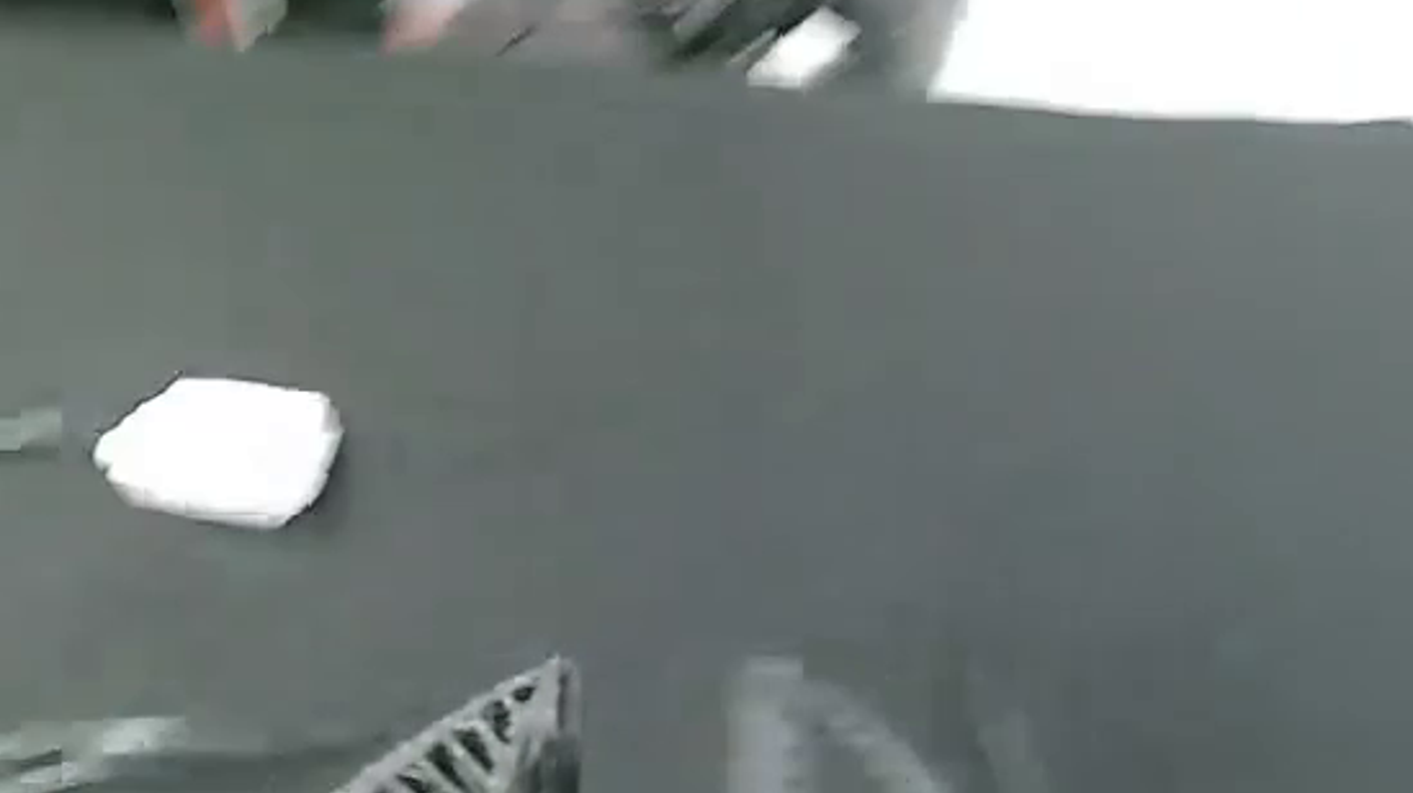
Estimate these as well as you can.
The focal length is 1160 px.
[request] the white socket, width
[reply] ~43 mm.
[request] Estimate the camera's range to the white socket.
[reply] ~334 mm.
